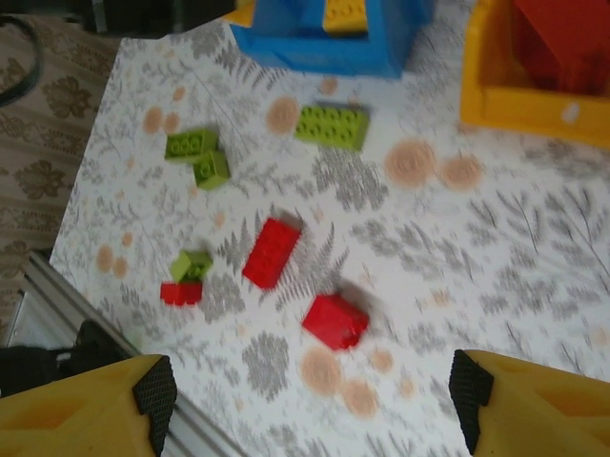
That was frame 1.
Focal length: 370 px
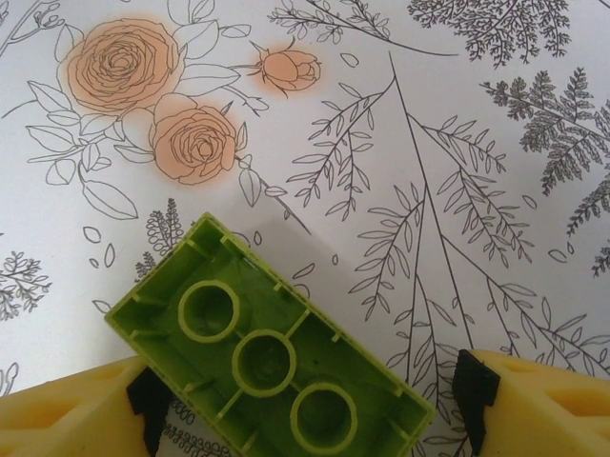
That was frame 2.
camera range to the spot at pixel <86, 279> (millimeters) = 104
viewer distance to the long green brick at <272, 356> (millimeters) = 88
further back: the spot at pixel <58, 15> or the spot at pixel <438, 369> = spot at pixel <58, 15>
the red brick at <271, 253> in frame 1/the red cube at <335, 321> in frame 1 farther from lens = red brick
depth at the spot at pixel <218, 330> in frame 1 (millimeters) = 393
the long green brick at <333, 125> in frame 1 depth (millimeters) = 327
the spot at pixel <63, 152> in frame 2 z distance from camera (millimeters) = 115
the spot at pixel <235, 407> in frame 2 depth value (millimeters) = 85
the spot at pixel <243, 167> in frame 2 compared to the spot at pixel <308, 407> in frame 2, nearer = spot at pixel <308, 407> in frame 2
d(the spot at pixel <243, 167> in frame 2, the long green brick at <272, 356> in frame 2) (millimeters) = 56
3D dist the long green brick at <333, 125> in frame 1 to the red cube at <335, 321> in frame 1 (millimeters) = 166
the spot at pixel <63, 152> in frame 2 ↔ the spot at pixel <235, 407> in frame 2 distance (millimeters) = 93
